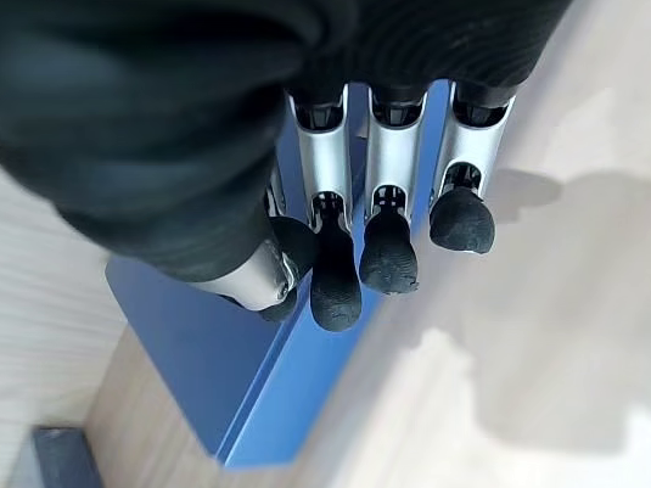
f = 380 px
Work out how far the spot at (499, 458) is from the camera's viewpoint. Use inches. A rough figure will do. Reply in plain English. That's 6in.
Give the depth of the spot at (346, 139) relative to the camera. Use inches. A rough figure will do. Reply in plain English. 5in, roughly.
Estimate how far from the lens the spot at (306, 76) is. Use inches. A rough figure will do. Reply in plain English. It's 3in away.
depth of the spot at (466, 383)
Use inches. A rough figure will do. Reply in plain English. 6in.
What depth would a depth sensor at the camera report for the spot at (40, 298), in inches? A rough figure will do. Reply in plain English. 10in from the camera.
